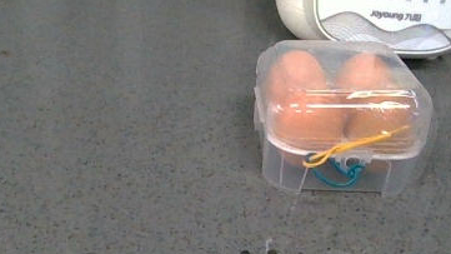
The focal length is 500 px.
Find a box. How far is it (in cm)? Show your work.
Location: (344, 114)
Opposite edges: (255, 115), (431, 118)
Size in the image = √((431 - 255)² + (118 - 115)²) = 176 px
True size ≈ 10.5 cm
Distance from the camera = focal length · true size / size in the image = 500 · 10.5 / 176 = 29.8 cm
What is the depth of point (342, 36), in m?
0.47
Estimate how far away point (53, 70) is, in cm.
44.9
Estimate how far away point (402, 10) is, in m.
0.45
